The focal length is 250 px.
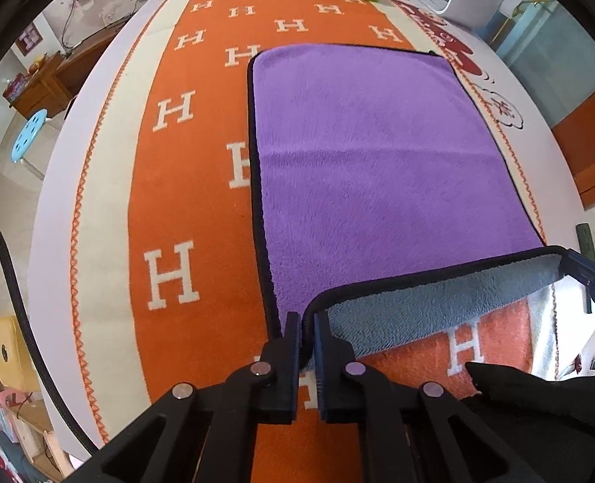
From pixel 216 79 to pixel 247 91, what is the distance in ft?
0.17

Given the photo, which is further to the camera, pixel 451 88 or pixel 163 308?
pixel 451 88

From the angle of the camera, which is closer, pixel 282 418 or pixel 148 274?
pixel 282 418

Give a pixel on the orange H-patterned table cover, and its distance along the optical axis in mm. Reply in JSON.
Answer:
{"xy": [172, 192], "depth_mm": 192}

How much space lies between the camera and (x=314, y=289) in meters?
0.17

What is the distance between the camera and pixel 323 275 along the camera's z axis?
0.572 feet

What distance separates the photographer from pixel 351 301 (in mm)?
134

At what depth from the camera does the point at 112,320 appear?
161 millimetres

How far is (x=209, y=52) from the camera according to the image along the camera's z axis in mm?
247

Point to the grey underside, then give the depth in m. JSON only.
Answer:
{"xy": [425, 306], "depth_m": 0.137}

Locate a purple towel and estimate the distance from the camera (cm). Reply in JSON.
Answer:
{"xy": [368, 151], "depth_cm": 20.4}

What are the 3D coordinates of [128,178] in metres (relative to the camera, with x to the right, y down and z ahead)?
(-0.161, -0.063, 0.195)

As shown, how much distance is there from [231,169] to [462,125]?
0.26m

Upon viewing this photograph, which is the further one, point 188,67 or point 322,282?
point 188,67

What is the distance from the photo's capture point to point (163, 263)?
17.6cm

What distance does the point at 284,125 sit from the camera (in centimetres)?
20.7

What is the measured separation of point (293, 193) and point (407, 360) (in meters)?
0.16

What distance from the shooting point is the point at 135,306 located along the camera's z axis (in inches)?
6.53

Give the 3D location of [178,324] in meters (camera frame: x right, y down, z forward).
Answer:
(-0.089, 0.060, 0.165)

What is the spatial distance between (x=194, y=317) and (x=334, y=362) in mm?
128
